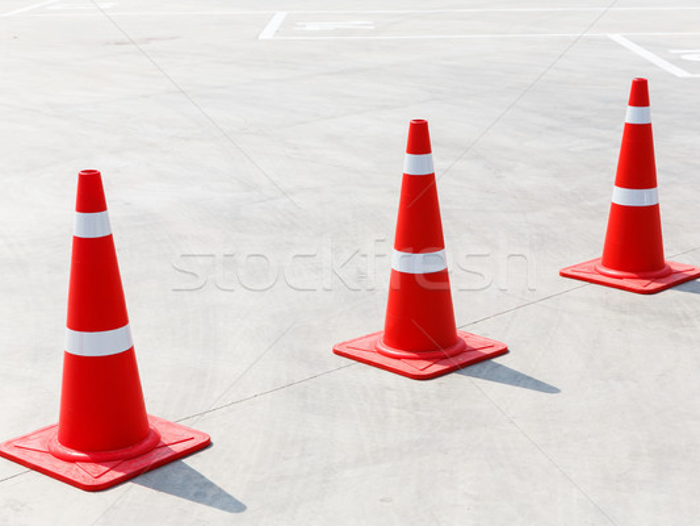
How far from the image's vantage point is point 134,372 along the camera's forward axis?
4014 mm

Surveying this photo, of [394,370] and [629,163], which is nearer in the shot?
[394,370]

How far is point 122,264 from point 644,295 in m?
2.92

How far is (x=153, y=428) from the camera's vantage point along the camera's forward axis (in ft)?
13.6

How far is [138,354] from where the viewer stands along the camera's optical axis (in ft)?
16.5

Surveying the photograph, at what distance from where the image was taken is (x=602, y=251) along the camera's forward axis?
6.57 metres

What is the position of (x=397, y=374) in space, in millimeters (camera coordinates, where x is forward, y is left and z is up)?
(4757, -204, -479)

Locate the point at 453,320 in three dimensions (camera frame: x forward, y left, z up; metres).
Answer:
(4.96, -0.47, -0.26)

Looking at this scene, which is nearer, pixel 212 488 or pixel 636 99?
pixel 212 488

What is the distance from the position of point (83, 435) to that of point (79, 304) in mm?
469

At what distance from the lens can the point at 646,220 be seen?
234 inches

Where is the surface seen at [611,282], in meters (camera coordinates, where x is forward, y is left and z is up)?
(5.93, -1.41, -0.10)

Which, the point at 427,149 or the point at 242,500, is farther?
the point at 427,149

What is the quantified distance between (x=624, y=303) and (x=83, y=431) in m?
2.97

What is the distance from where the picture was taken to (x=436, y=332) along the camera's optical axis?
16.1 feet

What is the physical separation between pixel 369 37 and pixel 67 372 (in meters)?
13.7

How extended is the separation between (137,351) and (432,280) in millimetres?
1387

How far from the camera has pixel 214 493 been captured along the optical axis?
3708 mm

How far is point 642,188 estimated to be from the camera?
5.94 m

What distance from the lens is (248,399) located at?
4.49 m

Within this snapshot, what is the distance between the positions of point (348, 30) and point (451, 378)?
14.0 metres

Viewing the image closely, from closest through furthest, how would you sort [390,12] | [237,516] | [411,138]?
[237,516], [411,138], [390,12]

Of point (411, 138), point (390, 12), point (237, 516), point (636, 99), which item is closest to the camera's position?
point (237, 516)
